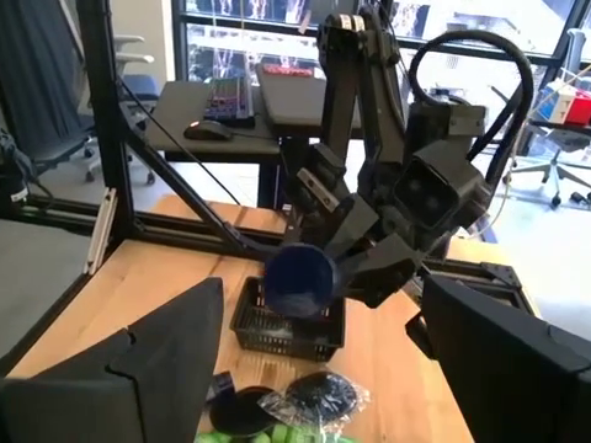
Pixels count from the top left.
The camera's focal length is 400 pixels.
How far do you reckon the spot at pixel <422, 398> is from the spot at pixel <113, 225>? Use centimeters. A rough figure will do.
Approximately 59 centimeters.
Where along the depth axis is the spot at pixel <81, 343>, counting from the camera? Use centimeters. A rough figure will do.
About 55 centimeters from the camera.
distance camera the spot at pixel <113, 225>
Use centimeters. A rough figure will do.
The depth is 73 centimeters.
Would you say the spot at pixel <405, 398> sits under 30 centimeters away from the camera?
no
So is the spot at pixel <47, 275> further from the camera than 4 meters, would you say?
no
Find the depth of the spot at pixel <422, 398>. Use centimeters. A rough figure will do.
It's about 53 centimeters away.
